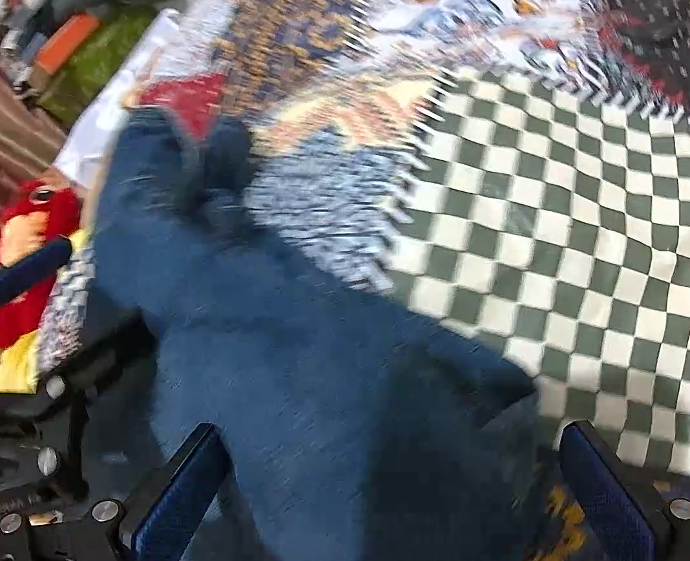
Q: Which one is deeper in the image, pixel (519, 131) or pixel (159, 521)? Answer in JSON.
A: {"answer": "pixel (519, 131)"}
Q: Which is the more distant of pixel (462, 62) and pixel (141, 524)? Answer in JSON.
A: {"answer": "pixel (462, 62)"}
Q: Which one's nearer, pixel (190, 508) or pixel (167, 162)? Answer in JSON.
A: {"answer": "pixel (190, 508)"}
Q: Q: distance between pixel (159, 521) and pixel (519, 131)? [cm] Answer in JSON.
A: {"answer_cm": 21.2}
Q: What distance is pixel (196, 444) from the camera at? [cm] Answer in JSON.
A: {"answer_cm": 9.9}
